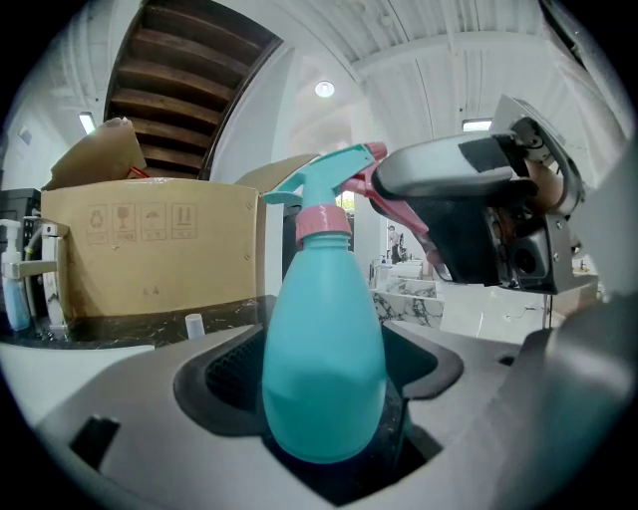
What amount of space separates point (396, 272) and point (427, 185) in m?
1.576

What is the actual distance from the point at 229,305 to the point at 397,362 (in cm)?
35.5

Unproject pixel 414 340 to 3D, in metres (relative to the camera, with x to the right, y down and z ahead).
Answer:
(0.053, 0.050, 0.070)

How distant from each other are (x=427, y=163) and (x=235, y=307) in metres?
0.385

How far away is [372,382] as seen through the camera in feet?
0.222

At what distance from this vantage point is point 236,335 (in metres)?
0.079

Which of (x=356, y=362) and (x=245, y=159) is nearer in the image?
(x=356, y=362)

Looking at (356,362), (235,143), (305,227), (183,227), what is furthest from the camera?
(235,143)

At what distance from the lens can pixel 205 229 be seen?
264 mm

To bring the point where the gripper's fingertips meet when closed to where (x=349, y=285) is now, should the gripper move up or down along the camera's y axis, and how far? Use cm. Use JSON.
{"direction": "up", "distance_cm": 3.5}

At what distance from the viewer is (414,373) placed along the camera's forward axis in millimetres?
64

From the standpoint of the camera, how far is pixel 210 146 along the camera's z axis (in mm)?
1194

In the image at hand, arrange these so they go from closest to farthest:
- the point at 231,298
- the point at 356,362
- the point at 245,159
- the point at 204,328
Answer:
the point at 356,362, the point at 204,328, the point at 231,298, the point at 245,159

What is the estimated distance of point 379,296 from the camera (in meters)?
0.620

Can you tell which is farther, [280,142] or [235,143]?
[235,143]

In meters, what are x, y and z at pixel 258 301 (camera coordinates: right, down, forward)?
(-0.158, 0.125, 0.358)

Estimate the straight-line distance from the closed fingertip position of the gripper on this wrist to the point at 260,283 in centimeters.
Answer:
60.1

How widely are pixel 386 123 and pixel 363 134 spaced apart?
3.226 ft

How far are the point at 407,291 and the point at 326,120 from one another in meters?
3.136

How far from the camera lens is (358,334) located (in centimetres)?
7.4

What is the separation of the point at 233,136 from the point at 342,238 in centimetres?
168.2

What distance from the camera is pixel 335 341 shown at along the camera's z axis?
0.069 m

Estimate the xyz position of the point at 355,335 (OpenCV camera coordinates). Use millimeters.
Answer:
(18, 44, 73)

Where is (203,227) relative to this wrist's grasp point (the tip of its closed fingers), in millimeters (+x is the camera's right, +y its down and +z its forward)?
(-245, -104, 149)

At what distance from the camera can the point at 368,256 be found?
3.927 feet

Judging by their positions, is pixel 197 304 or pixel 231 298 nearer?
pixel 197 304

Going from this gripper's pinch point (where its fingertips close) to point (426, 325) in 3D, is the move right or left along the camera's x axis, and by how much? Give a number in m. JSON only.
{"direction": "right", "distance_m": 0.407}
